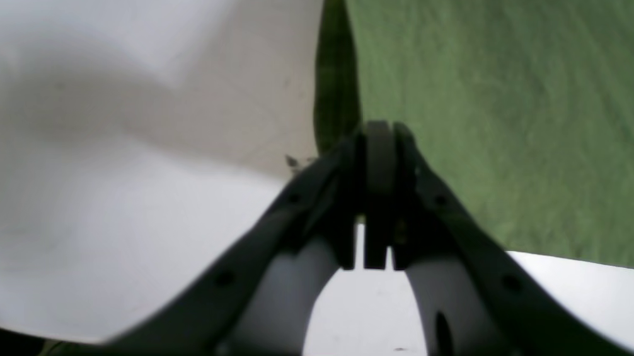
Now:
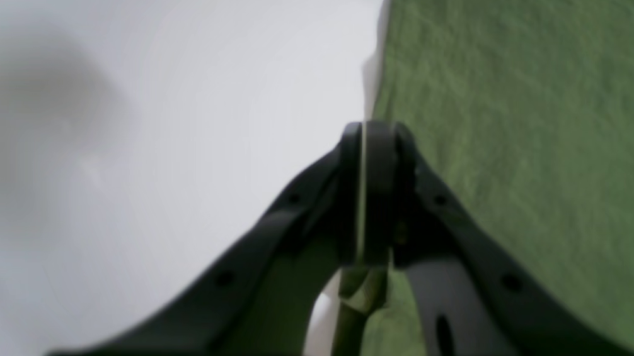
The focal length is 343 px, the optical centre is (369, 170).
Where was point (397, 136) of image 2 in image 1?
on the gripper
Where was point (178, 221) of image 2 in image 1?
out of view
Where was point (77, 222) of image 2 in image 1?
out of view
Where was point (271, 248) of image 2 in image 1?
on the gripper
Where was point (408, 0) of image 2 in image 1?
out of view
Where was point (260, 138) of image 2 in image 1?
out of view
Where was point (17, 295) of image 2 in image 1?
out of view
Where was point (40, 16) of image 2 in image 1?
out of view
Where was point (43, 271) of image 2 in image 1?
out of view
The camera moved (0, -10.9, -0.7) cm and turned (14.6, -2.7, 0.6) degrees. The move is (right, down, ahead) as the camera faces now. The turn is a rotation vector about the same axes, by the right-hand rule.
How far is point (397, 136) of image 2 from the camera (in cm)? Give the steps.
In image 1: it moves with the camera, so can't triangulate
Depth ≈ 10.7 cm
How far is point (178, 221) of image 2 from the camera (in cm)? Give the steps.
In image 1: out of view, so can't triangulate
Depth ≈ 19.1 cm
